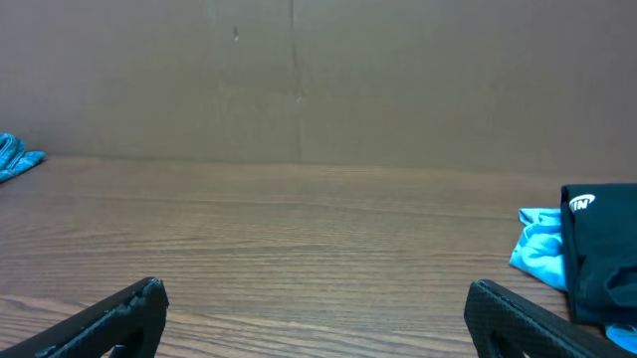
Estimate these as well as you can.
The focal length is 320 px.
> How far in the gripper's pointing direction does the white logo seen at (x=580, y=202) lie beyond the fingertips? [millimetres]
Around 239 mm forward.
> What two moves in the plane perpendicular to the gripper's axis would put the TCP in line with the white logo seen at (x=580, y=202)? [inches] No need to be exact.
It's 11 in right and 4 in down.
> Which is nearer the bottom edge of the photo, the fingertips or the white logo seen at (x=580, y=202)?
The fingertips are closer to the bottom edge than the white logo seen at (x=580, y=202).
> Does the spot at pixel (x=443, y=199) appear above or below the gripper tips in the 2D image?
In the 2D image, the spot at pixel (x=443, y=199) is above the gripper tips.
